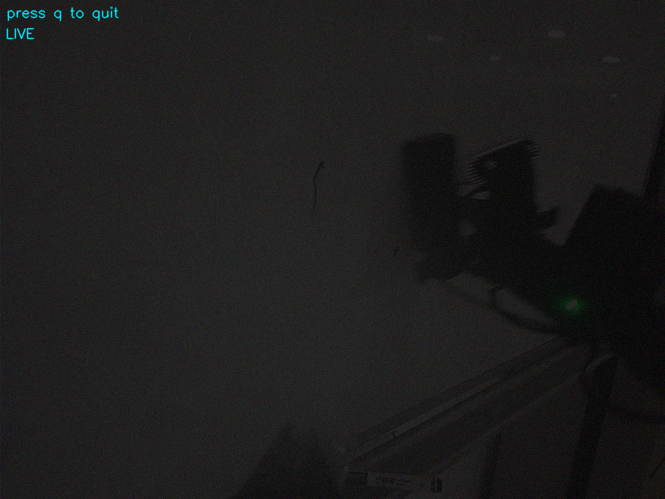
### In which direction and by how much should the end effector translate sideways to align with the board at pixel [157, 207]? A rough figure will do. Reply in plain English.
About 12 cm left, I think.

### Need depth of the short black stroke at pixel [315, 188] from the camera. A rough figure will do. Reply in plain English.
The camera is 43 cm from the short black stroke at pixel [315, 188].

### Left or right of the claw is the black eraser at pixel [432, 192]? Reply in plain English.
Right, no doubt.

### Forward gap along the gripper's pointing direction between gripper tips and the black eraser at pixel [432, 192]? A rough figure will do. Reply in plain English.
It's 39 cm.

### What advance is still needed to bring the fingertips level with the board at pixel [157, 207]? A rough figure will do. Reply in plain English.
24 cm forward.

